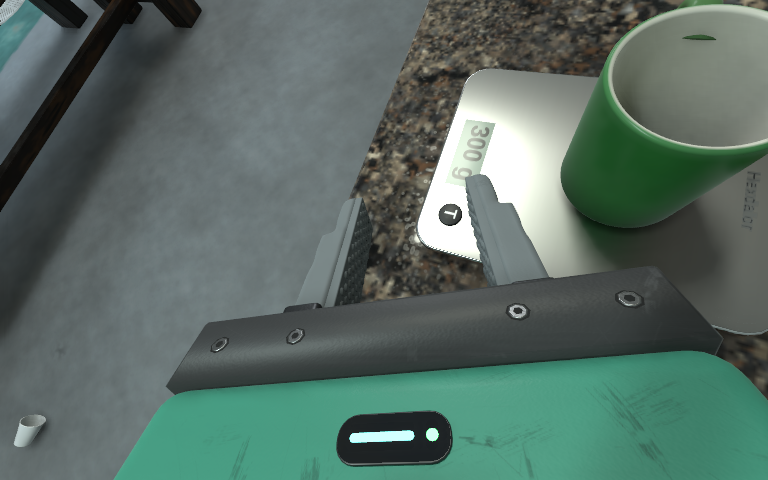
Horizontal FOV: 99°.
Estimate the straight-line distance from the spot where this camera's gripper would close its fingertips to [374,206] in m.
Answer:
0.131

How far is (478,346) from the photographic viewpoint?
0.211 ft

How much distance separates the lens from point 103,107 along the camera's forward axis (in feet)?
6.481

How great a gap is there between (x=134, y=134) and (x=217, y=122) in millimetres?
541

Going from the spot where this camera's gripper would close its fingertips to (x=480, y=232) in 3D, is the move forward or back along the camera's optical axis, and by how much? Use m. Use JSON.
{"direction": "back", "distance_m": 0.045}

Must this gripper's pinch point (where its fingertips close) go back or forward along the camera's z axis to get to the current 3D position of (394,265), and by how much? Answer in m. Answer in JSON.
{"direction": "forward", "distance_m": 0.107}

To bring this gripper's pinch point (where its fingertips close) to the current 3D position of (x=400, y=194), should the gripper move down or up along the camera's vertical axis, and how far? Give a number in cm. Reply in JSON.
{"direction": "up", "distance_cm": 2.2}

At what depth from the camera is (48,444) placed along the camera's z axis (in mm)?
1354

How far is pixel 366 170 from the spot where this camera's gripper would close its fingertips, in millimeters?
153

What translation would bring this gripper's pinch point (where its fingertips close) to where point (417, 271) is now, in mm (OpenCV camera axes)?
(11, 42, 101)

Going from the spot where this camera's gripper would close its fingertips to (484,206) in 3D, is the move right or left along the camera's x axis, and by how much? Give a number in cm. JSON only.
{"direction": "right", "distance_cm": 2.3}

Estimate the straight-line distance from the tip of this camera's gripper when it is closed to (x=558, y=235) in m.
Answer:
0.125

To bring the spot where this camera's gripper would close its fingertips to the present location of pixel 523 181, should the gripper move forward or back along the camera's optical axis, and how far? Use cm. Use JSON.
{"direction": "forward", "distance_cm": 8.4}

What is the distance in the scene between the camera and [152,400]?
130.0cm

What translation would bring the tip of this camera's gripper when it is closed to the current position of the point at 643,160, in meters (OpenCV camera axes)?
(0.104, -0.019, -0.011)

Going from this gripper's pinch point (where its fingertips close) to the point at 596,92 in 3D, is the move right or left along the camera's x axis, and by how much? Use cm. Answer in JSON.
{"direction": "right", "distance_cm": 8.9}

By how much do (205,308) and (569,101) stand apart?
1.473 metres

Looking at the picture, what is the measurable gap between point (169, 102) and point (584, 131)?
2220mm

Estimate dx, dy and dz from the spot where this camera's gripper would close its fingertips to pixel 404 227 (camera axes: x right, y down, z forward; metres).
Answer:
(0.001, 0.007, 0.115)

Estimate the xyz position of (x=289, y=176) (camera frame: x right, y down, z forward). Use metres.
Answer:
(-0.420, -0.283, 1.474)
